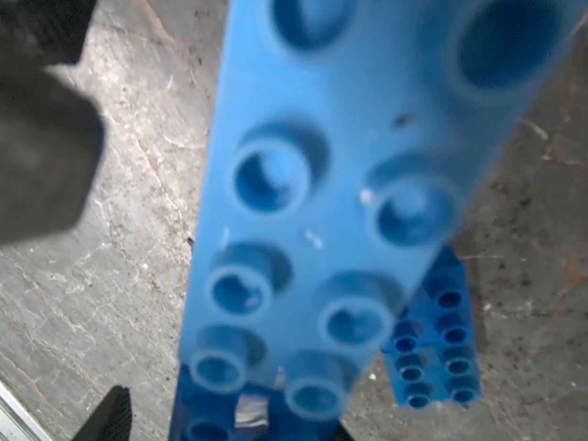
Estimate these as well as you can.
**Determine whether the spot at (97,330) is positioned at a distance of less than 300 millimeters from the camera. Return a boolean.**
true

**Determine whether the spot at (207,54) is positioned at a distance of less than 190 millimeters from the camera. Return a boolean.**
true

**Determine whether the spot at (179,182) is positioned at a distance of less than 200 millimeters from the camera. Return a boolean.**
true

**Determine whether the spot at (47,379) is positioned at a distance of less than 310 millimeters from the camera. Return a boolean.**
true

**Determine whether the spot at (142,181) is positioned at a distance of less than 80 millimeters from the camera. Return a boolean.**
false

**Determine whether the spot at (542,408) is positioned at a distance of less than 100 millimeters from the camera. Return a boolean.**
false

